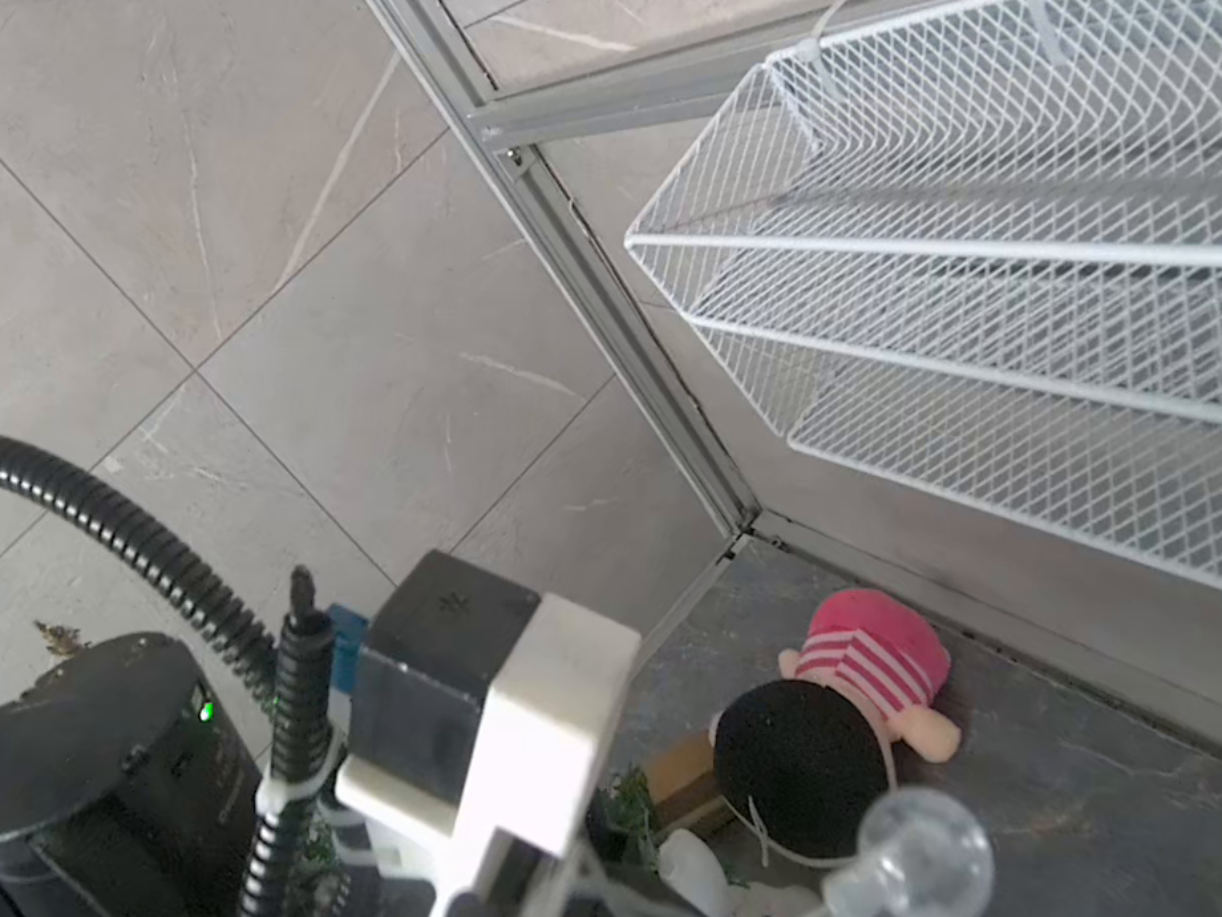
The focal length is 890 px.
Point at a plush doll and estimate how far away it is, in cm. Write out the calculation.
Pixel: (808, 732)
Edges: (746, 822), (935, 631)
Size in pixels = sqrt((935 - 746)**2 + (822 - 631)**2) = 269 px
Actual size ~ 17.4 cm
Depth = focal length * actual size / size in pixels = 890 * 17.4 / 269 = 57.6 cm
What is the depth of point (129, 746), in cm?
19.6
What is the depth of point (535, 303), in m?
0.757
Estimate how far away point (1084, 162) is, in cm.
28.9
